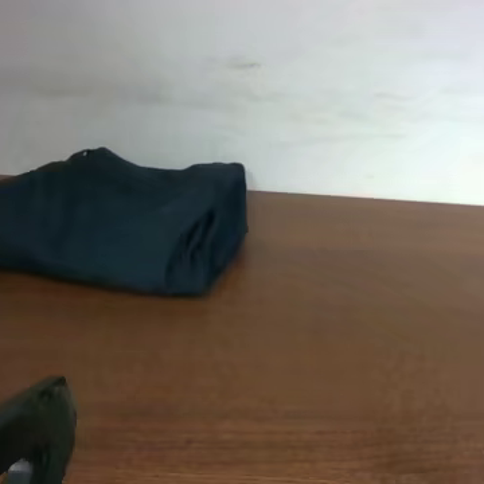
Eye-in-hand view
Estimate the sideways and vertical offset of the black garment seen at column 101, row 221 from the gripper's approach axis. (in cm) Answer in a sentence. The sideways and vertical offset from the gripper's axis to the black garment seen at column 101, row 221 is 18.3 centimetres to the left and 9.5 centimetres down.
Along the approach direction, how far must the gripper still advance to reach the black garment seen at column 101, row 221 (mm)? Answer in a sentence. The approach depth from the fingertips to the black garment seen at column 101, row 221 is about 318 millimetres.
